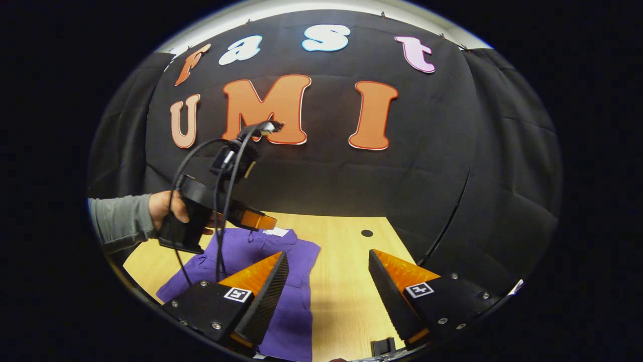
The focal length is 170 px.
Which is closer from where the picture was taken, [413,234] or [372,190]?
[372,190]

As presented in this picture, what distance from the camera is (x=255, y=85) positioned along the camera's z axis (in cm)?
43.9

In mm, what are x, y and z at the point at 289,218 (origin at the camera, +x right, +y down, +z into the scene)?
(-158, 178, 741)

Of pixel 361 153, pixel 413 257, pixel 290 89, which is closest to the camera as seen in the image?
pixel 290 89

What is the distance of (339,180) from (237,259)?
1.682ft

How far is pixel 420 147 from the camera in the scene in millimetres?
566

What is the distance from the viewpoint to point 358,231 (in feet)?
2.195

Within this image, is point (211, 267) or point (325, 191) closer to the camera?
point (211, 267)

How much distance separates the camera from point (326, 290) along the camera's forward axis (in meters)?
0.348

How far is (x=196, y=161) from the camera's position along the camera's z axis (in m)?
0.597

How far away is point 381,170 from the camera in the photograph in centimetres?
63.2

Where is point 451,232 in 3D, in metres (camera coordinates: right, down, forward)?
(0.738, 0.300, 0.670)

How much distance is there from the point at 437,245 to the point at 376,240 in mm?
533

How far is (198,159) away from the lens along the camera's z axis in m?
0.592

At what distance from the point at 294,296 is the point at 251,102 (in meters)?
0.707

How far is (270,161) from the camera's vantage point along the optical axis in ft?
2.002

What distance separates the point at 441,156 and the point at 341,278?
2.259ft

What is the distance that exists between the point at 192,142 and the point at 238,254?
59.3 centimetres

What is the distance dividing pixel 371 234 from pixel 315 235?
246 millimetres

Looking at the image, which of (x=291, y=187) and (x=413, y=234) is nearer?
(x=291, y=187)

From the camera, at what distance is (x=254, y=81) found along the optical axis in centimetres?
43.2

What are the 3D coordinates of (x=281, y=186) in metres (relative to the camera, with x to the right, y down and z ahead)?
(-0.180, 0.002, 0.679)

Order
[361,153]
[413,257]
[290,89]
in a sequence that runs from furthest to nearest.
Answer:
[413,257] → [361,153] → [290,89]
